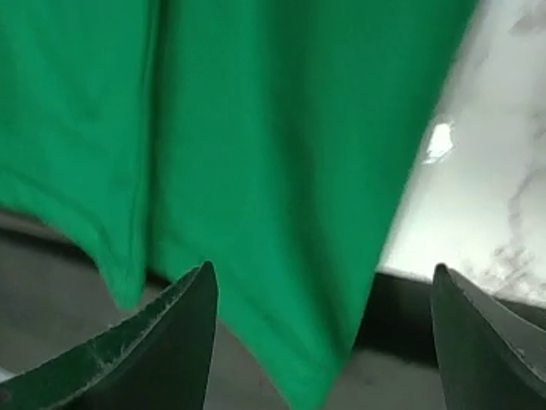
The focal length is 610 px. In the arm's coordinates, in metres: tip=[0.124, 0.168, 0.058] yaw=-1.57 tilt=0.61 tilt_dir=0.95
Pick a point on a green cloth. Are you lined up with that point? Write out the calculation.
Green cloth: pixel (203, 19)
Spot straight below the gripper: (394, 202)
Gap right in the picture ≈ -0.064 m
Gap up in the picture ≈ 0.048 m
Picture right, in the arm's axes = (cos(yaw), sin(yaw)) = (cos(-1.57), sin(-1.57)) = (0.001, -1.000)
Picture up, in the arm's axes = (-sin(yaw), cos(yaw)) = (1.000, 0.001)
Move = gap right × picture right + gap up × picture up = -0.064 × (0.001, -1.000) + 0.048 × (1.000, 0.001) = (0.048, 0.064) m
New position = tip + move = (0.124, 0.168) + (0.048, 0.064) = (0.172, 0.232) m
Length of the move = √(0.048² + 0.064²) = 0.080 m
Lined up (within 0.02 m)? 0.080 ≥ 0.02, so no
